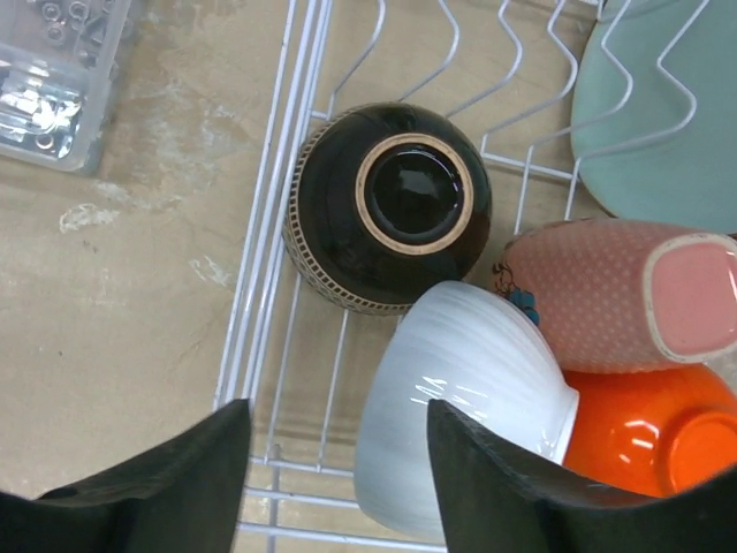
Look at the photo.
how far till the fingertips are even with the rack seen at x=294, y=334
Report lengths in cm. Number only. 12
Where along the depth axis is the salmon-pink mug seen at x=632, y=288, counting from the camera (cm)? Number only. 19
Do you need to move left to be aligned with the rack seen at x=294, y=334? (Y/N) Y
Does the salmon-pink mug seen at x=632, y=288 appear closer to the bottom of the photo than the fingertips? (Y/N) N
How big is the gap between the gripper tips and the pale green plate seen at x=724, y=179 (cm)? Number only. 21
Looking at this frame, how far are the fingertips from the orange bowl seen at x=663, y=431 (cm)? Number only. 19
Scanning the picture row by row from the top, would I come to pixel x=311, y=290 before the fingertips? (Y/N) Y
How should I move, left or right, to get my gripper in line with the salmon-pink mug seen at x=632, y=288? right
